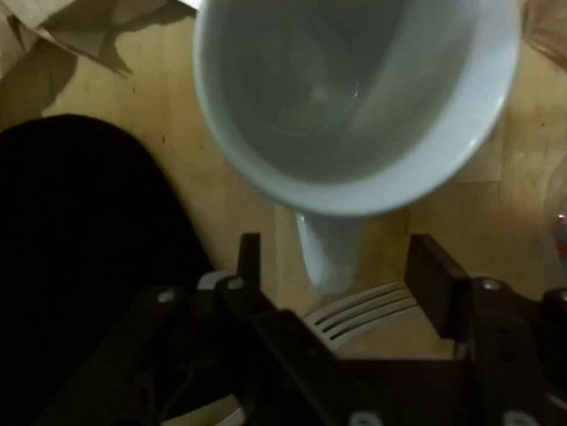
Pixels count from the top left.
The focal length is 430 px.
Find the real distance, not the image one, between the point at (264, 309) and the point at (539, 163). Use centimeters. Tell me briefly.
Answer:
18.6 cm
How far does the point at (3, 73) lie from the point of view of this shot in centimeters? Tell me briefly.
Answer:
Looks like 16.3 cm.
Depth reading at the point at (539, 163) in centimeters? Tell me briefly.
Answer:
About 23.0 cm from the camera.
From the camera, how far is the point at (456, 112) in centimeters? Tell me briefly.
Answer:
12.0 cm, roughly.
